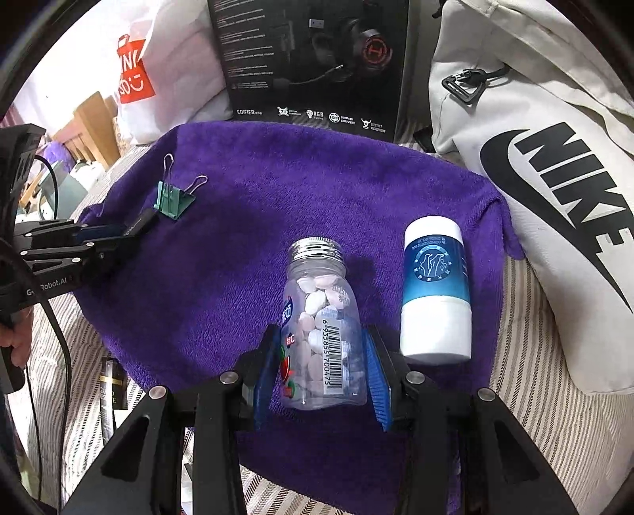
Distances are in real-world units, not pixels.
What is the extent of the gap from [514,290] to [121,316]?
0.29 meters

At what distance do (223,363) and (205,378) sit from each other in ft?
0.05

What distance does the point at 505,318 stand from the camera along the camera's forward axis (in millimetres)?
127

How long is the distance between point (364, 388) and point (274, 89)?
11.15 inches

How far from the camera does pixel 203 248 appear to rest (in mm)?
160

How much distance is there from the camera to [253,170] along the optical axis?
0.649ft

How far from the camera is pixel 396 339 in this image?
0.405 ft

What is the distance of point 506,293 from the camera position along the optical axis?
135 mm

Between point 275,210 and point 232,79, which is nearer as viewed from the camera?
point 275,210

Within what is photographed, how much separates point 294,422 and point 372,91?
0.26 metres

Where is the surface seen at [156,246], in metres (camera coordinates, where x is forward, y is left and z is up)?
(0.164, 0.135, 0.019)

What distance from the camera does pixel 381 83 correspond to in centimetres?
16.9

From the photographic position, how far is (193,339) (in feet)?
0.42

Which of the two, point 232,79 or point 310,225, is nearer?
point 310,225

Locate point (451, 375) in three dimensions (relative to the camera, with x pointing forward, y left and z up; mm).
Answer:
(100, -64, -52)

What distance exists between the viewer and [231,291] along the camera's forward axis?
5.62 inches

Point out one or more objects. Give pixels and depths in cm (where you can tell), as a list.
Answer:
- clear tablet bottle (321,317)
- blue-and-white bottle (434,293): 10.1 cm

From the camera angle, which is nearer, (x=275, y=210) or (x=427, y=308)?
(x=427, y=308)
